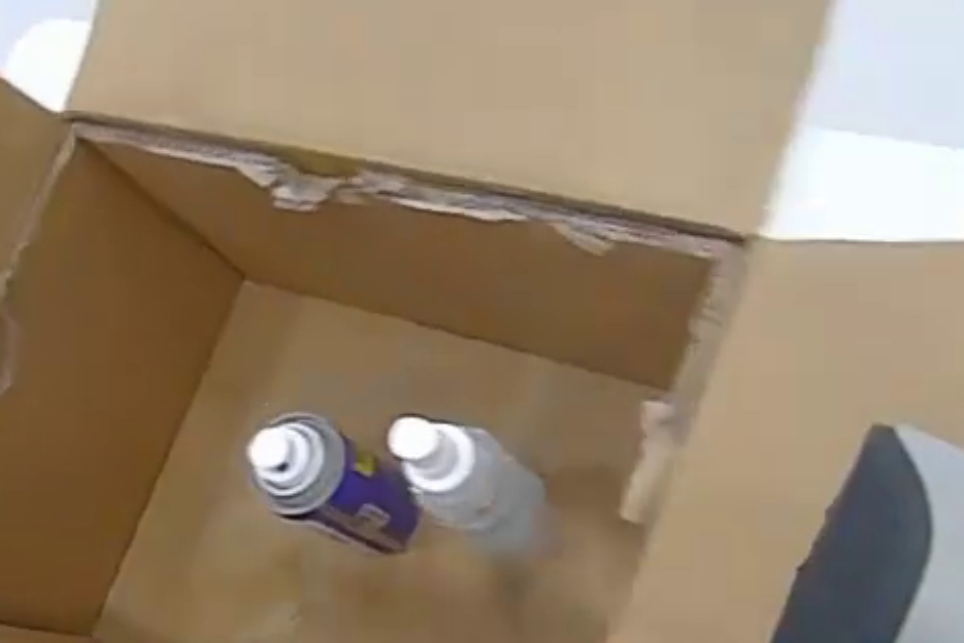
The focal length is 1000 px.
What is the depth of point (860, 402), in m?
0.27
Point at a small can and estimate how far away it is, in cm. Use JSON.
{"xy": [310, 469], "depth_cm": 39.6}
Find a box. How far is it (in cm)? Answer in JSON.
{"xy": [400, 132], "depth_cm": 35.5}
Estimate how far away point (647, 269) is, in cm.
33.0
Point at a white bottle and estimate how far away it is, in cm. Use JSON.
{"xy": [463, 476], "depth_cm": 38.2}
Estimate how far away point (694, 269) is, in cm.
31.4
